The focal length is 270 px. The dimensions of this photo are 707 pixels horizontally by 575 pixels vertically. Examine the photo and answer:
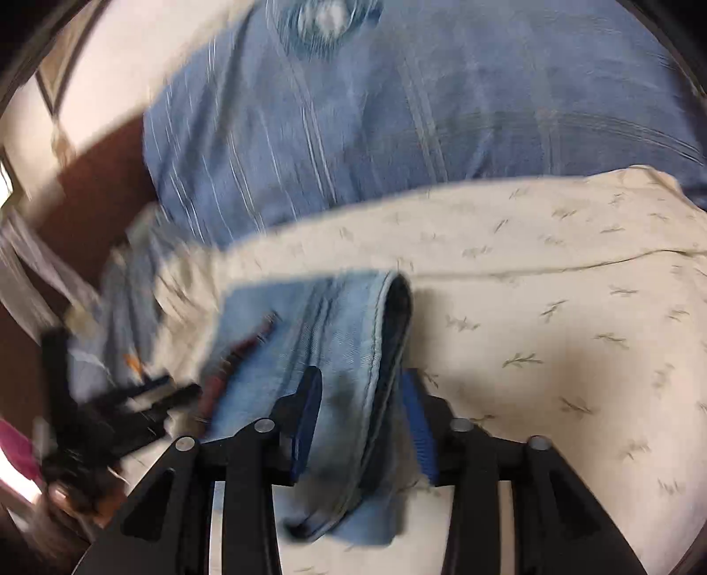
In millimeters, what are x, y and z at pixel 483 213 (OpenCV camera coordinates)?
(132, -91, 253)

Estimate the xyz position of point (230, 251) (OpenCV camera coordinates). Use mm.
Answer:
(-213, -82, 420)

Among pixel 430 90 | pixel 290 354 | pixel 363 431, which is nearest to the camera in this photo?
pixel 363 431

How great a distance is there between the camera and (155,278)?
0.40 m

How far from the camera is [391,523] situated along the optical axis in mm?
118

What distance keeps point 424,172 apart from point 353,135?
10.1cm

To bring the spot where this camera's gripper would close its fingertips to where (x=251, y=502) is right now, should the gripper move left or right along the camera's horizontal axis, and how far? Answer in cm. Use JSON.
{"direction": "left", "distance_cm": 2.6}

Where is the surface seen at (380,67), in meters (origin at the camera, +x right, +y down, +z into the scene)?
(0.028, -0.275, 0.235)

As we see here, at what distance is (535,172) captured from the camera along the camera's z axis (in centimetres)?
24.2

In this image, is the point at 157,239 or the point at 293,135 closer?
the point at 293,135

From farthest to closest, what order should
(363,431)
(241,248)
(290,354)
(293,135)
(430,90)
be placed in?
(241,248)
(293,135)
(430,90)
(290,354)
(363,431)

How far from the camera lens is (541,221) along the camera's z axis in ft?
0.71

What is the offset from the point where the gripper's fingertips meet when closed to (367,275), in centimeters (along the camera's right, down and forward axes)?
(0.5, -5.1, 3.3)

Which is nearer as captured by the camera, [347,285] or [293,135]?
[347,285]

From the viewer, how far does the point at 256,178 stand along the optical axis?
379mm

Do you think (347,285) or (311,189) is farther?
(311,189)

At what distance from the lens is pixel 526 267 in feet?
0.65

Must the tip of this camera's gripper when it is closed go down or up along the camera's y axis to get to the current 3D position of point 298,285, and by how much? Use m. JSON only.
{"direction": "up", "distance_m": 0.047}

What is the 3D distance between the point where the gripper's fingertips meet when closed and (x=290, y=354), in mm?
51

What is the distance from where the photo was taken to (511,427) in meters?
0.14

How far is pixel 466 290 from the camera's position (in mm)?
211

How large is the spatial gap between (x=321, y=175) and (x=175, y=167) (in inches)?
13.59

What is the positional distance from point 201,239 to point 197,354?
25.3 cm

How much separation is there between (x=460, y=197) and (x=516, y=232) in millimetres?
84

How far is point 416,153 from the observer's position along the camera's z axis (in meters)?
0.28

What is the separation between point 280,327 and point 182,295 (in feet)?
0.96
